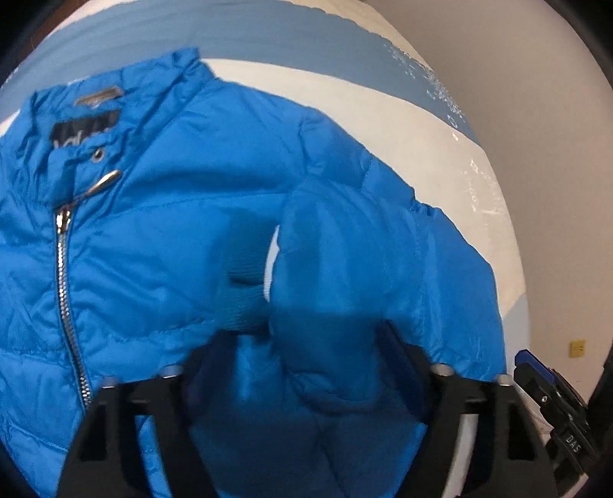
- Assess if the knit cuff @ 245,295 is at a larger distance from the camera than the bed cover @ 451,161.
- No.
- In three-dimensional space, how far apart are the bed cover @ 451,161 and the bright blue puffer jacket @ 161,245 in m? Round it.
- 0.31 m.
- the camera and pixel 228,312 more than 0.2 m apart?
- No.
